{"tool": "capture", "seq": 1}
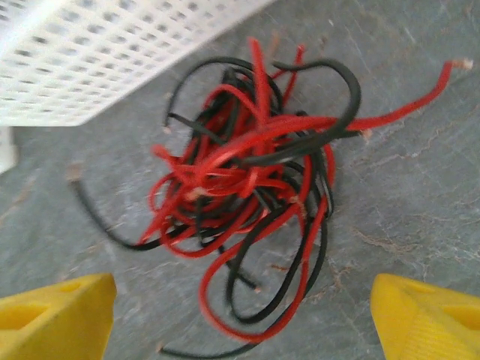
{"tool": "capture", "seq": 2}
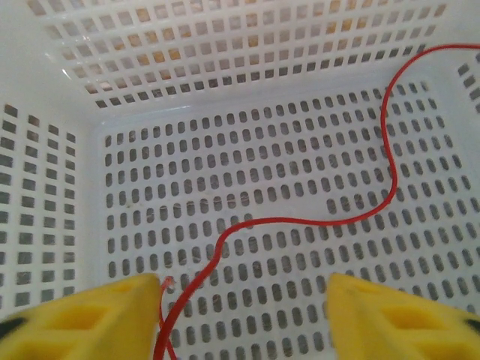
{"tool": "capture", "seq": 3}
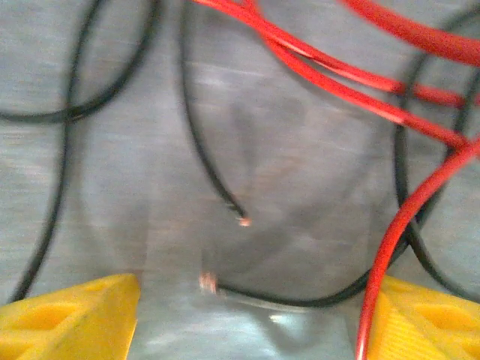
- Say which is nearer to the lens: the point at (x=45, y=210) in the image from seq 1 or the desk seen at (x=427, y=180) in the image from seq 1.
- The desk seen at (x=427, y=180) in the image from seq 1
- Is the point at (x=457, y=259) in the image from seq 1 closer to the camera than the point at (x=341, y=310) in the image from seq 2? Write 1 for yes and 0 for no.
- 0
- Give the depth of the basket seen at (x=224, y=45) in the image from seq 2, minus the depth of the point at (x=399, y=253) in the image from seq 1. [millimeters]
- 52 mm
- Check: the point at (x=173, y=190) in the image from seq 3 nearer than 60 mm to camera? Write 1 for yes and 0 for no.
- 0
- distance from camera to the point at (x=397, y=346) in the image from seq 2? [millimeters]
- 55 mm
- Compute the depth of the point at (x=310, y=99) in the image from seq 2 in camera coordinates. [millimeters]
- 222 mm
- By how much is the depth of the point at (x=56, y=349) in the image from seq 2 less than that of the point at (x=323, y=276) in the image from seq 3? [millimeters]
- 35 mm
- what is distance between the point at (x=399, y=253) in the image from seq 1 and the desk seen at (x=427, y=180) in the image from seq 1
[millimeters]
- 38 mm
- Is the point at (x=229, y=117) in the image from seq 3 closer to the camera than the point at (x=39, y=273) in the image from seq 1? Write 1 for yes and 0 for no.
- 1
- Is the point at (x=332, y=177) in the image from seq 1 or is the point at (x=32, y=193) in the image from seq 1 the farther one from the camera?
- The point at (x=32, y=193) in the image from seq 1
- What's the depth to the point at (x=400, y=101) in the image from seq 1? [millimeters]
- 151 mm
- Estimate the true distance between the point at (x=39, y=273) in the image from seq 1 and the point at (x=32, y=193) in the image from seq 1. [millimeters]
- 74 mm
